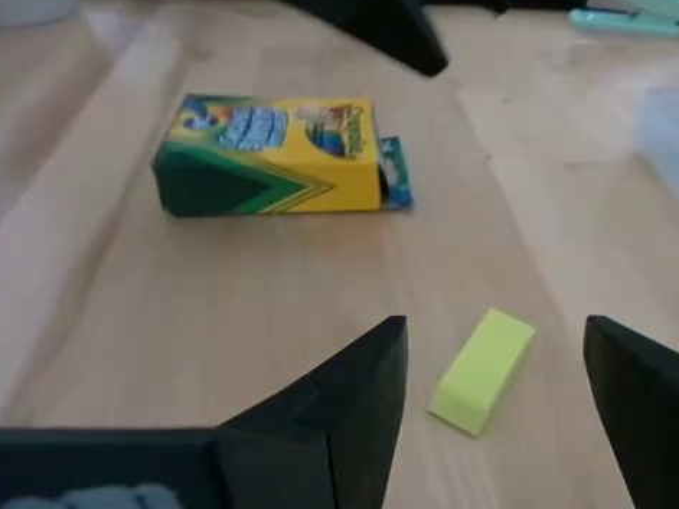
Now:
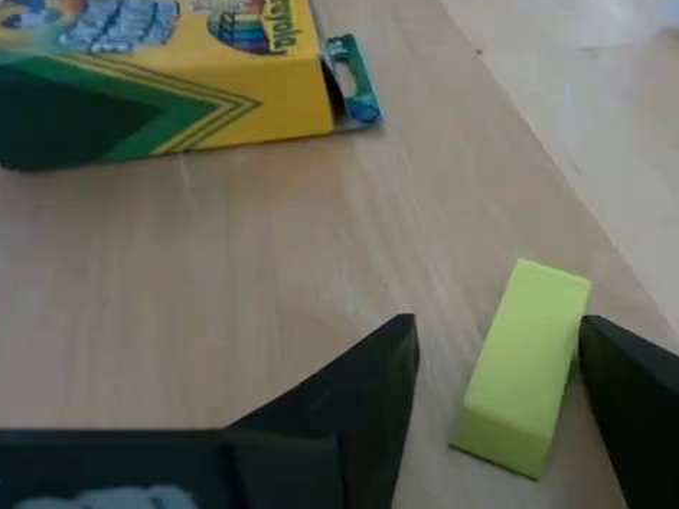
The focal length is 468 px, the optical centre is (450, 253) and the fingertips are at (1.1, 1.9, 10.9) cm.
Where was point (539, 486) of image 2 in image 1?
[478, 441]
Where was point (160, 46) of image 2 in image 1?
[278, 148]
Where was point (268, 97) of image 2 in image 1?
[339, 184]
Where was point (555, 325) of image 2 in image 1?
[507, 352]
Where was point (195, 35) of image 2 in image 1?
[298, 139]
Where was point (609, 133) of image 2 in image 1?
[572, 227]
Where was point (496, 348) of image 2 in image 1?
[464, 359]
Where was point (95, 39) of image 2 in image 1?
[240, 140]
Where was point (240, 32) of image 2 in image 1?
[326, 139]
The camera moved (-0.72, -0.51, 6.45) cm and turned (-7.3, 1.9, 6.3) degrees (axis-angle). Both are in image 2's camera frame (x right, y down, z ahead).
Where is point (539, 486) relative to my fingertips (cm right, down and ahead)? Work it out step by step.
Same point in image 1: (478, 441)
Lens distortion: small
Corrected for the turn = (478, 441) rotated by (7.3, -1.9, -6.3) degrees = (478, 371)
Parallax in y = 371 - 486 = -115 px
Pixels from centre = 371 - 253 = 118 px
Depth = (focal length * move down - pixels from centre * move ahead) / parallax = (468 * (-0.51) - 118 * 6.45) / (-115) = (-238.68 - 761.1) / (-115) = -999.78 / (-115) = 8.7 cm
Right of the camera = (x - centre x) * depth / focal length = (539 - 450) * 8.7 / 468 = 1.7 cm
Down from the camera = (y - centre y) * depth / focal length = (486 - 253) * 8.7 / 468 = 4.3 cm
Offset = (right, down, depth) - fingertips = (1.7, 4.3, 8.7) - (1.1, 1.9, 10.9) = (0.6, 2.4, -2.2) cm
Is that point where the fingertips would close? maybe
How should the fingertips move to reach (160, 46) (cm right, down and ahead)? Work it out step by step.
Same point in image 1: (278, 148)
Lens distortion: small
Corrected for the turn = (278, 148) rotated by (7.3, -1.9, -6.3) degrees = (239, 103)
Parallax in x = 239 - 160 = 79 px
Pixels from centre = 239 - 450 = -211 px
Depth = (focal length * move right - pixels from centre * move ahead) / parallax = (468 * (-0.72) - (-211) * 6.45) / 79 = (-336.96 - (-1360.95)) / 79 = 1023.99 / 79 = 13.0 cm
Right of the camera = (x - centre x) * depth / focal length = (160 - 450) * 13.0 / 468 = -8.1 cm
Down from the camera = (y - centre y) * depth / focal length = (46 - 253) * 13.0 / 468 = -5.8 cm
Offset = (right, down, depth) - fingertips = (-8.1, -5.8, 13.0) - (1.1, 1.9, 10.9) = (-9.2, -7.7, 2.1) cm
Is that point where the fingertips would close? no
